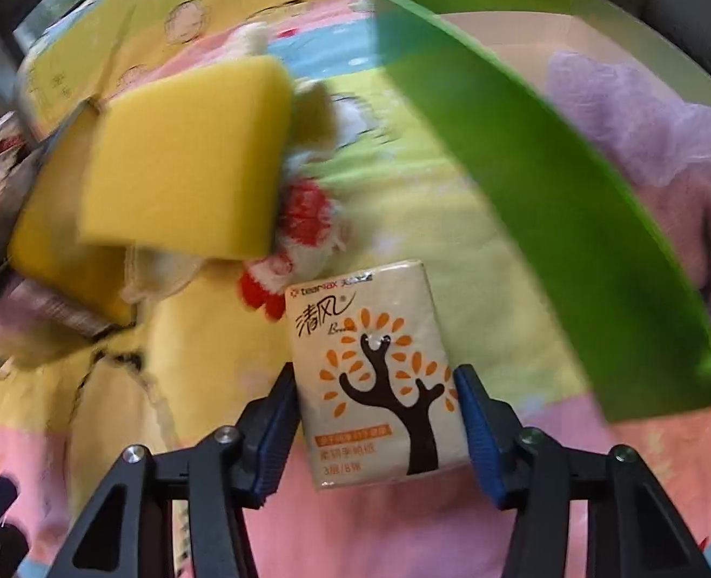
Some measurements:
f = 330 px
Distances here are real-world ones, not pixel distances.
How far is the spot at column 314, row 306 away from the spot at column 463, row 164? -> 100 millimetres
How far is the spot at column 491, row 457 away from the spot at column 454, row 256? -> 85 millimetres
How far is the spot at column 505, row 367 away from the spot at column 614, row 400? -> 45 millimetres
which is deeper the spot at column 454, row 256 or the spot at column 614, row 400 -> The spot at column 454, row 256
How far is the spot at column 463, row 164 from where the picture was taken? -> 145 millimetres
